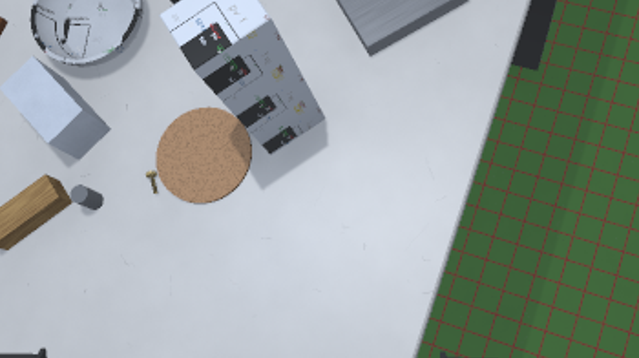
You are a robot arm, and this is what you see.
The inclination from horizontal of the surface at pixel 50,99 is 0°.
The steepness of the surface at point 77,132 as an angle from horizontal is 90°.
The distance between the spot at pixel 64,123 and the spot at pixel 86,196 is 6.5 centimetres.
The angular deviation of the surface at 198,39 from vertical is 90°.
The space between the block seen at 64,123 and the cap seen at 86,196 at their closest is 3.6 centimetres.
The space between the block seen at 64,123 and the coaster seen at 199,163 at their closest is 5.2 centimetres.
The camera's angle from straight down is 18°.
